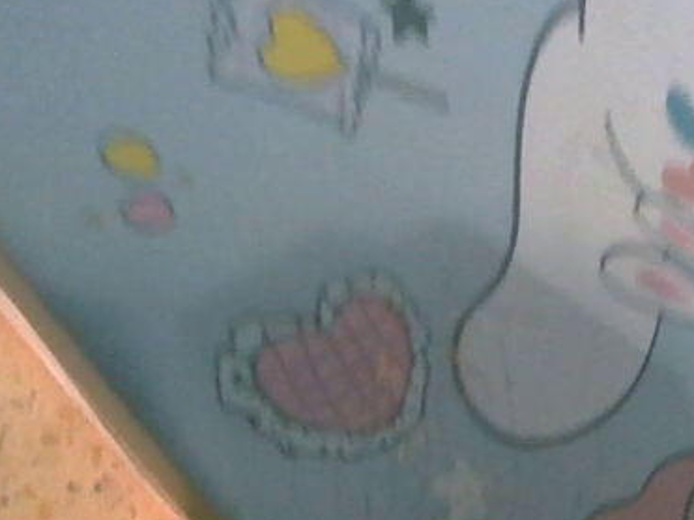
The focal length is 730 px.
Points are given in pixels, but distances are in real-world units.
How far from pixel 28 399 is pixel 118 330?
73 mm

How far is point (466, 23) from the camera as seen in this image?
0.070 m

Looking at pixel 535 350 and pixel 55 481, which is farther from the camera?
pixel 55 481

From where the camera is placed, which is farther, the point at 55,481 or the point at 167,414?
the point at 55,481

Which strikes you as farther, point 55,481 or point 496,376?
point 55,481

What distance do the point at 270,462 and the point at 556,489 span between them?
3.0cm

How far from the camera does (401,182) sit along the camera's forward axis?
67mm

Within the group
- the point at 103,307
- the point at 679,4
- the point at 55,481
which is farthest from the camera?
the point at 55,481

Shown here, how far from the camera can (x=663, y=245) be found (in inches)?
3.04

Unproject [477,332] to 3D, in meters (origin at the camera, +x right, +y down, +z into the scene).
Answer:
(0.013, 0.007, 0.069)

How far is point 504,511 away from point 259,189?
0.038 metres

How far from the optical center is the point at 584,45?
0.075m

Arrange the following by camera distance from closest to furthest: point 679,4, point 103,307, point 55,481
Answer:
point 103,307 < point 679,4 < point 55,481

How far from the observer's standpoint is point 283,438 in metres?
0.062

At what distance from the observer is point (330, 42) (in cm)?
6.5

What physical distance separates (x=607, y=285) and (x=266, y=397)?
37 millimetres

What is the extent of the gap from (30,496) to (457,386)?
0.270 feet

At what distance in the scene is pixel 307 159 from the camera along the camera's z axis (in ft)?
0.210

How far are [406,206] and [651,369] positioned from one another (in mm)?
34

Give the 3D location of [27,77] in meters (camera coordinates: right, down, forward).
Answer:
(-0.023, -0.013, 0.058)

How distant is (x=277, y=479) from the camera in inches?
2.41

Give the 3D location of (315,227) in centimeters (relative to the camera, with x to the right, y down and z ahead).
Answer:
(-0.3, -0.3, 6.4)

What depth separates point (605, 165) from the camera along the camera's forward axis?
0.075m
